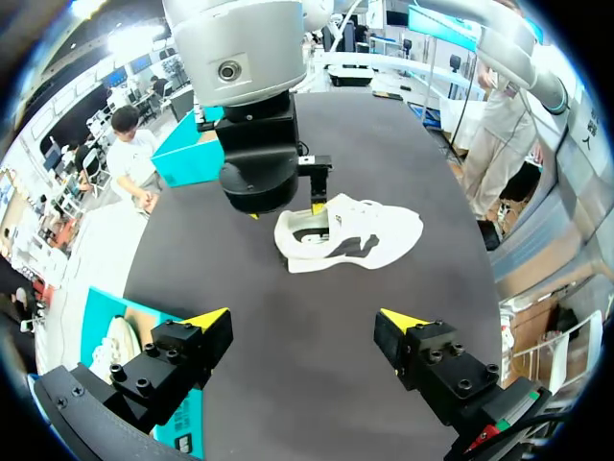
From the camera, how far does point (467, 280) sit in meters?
0.33

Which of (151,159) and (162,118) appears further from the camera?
(162,118)

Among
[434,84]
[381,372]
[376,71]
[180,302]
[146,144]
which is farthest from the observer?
[376,71]

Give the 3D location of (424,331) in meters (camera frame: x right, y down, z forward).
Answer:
(0.048, 0.039, 0.065)

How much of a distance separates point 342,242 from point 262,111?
23.1cm

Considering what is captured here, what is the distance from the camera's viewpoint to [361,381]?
271 millimetres

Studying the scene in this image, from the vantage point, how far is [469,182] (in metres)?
1.21

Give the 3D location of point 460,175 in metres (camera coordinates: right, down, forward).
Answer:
(1.553, -0.599, 1.540)

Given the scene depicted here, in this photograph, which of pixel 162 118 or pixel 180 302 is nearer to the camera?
pixel 180 302

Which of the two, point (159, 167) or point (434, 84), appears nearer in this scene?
point (159, 167)

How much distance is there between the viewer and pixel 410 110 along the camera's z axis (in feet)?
2.36

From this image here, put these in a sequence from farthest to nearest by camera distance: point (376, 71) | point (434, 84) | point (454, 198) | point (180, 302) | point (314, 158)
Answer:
point (376, 71) → point (434, 84) → point (454, 198) → point (180, 302) → point (314, 158)

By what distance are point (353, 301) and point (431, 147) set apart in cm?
59.3

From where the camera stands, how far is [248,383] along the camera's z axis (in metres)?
0.28

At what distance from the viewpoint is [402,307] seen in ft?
1.08

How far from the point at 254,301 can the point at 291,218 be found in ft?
0.57

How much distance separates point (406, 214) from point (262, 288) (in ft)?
1.03

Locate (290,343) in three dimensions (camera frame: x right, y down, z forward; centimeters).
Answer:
(-2.7, 19.0, 32.0)

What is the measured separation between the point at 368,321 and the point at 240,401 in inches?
11.16

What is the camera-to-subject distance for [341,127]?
64.6 cm

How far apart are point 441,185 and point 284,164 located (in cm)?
51.7

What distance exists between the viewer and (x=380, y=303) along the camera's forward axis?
0.34 meters

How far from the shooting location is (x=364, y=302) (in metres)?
0.35
